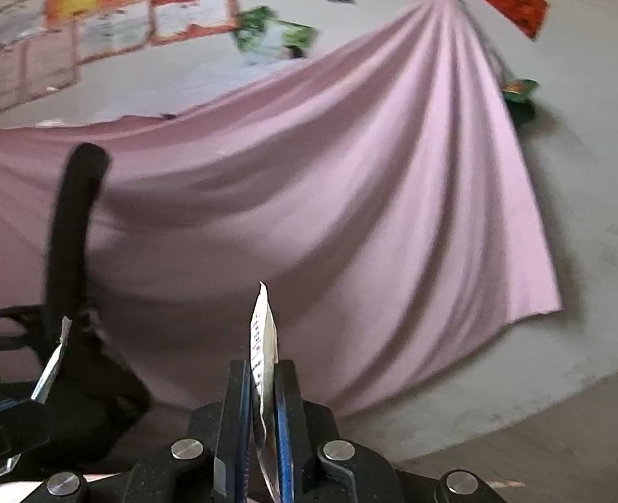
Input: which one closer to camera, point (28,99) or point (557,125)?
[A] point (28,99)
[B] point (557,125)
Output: A
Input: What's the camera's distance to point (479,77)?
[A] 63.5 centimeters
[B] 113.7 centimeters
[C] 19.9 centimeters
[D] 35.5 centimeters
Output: B
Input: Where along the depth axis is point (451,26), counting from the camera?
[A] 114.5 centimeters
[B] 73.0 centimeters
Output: A
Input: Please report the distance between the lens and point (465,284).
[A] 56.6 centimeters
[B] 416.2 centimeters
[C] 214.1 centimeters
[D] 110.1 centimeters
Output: D
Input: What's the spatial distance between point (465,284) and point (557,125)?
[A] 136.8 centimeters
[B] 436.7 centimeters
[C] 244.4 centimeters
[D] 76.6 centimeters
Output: D
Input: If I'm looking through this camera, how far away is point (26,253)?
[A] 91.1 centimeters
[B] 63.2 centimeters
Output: A
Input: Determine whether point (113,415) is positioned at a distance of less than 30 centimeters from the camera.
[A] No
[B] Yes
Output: A
